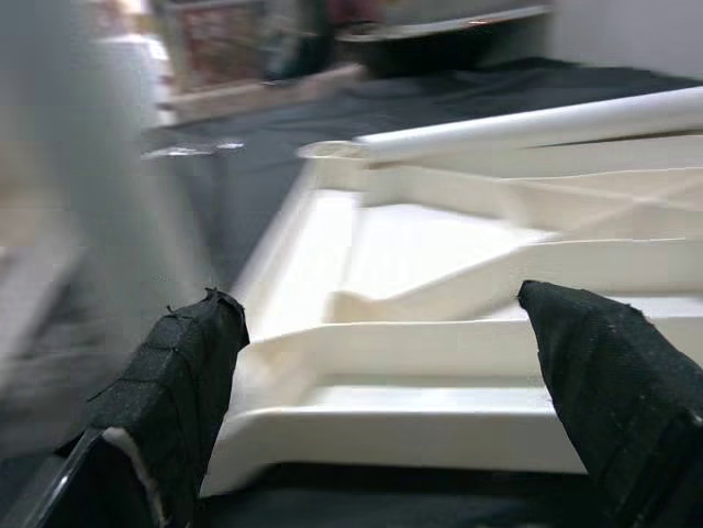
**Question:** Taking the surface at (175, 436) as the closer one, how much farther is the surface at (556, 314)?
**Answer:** 2.2 centimetres.

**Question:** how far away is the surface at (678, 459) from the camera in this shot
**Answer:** 6.1 centimetres.

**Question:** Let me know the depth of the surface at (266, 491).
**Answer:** 19.3 centimetres.

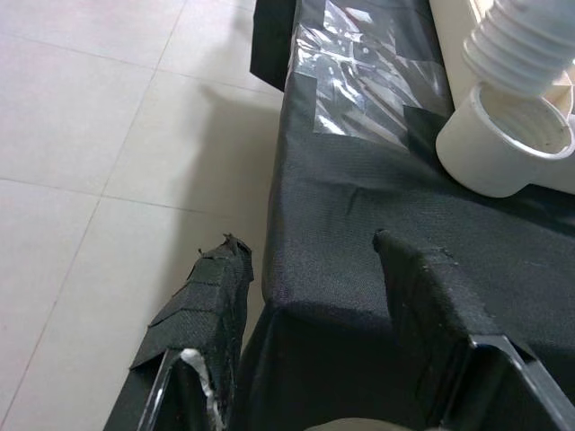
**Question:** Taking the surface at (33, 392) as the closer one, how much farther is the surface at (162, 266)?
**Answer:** 18.2 centimetres.

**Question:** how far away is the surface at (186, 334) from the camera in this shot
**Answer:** 6.6 centimetres.

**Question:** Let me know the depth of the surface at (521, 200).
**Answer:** 23.3 centimetres.

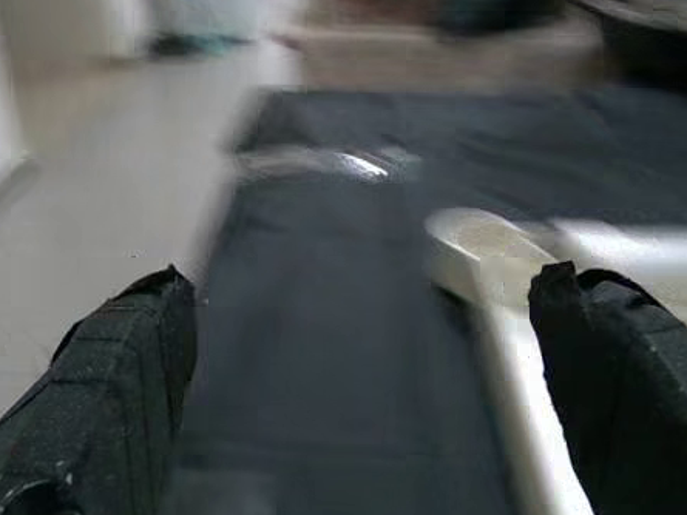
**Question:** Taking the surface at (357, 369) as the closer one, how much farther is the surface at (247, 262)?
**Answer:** 8.5 centimetres.

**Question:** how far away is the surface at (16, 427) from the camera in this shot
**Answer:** 6.5 centimetres.

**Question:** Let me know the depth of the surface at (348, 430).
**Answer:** 32.6 centimetres.

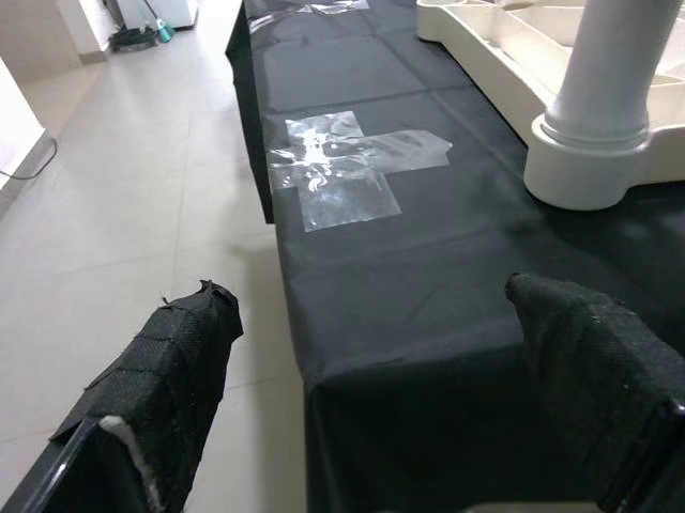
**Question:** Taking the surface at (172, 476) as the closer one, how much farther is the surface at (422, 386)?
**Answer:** 11.4 centimetres.

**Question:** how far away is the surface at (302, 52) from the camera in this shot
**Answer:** 50.4 centimetres.

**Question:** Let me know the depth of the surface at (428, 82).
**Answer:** 41.0 centimetres.

